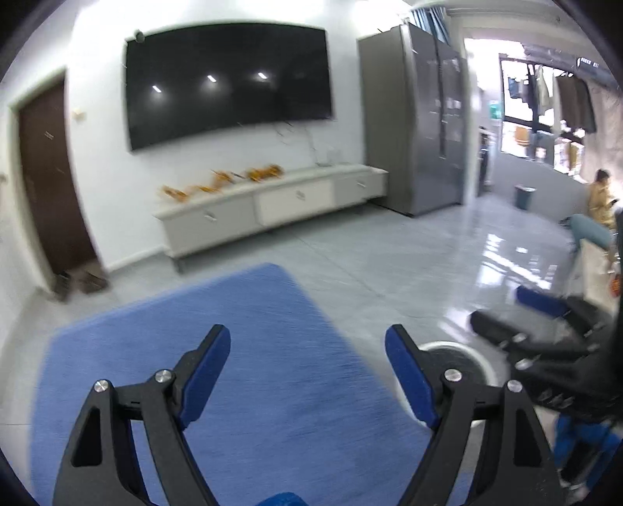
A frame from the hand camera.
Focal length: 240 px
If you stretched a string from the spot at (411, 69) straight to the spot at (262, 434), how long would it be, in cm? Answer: about 214.3 cm
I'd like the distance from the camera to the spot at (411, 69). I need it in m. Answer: about 1.255 m
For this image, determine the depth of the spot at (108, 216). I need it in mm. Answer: about 1212 mm
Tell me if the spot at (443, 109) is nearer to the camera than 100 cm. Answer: no
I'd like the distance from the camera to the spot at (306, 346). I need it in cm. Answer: about 31.9 cm
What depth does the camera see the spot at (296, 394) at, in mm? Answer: about 255 mm
